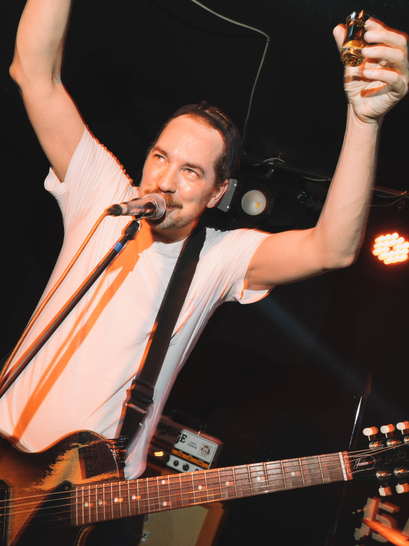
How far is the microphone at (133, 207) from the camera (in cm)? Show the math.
Edge pixels: (108, 207), (165, 212)
Actual size parallel to the image plane ~ 10.2 cm
Size in pixels = sqrt((165 - 108)**2 + (212 - 207)**2) = 57 px
Focal length ~ 530 px
Depth = focal length * actual size / size in pixels = 530 * 10.2 / 57 = 94.8 cm
